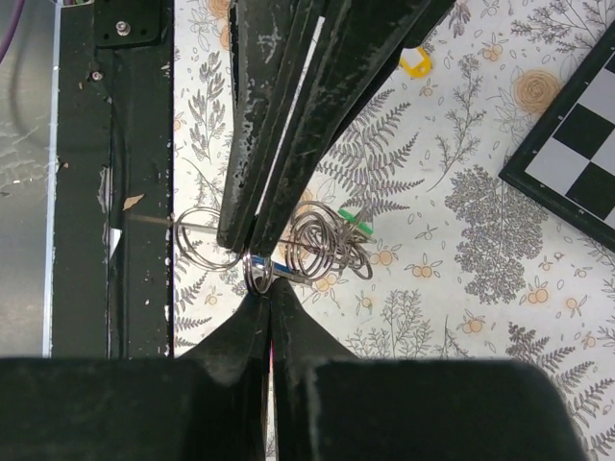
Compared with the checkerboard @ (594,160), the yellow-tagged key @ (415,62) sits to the left in the photo.
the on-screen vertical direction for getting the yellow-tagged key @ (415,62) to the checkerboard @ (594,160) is down
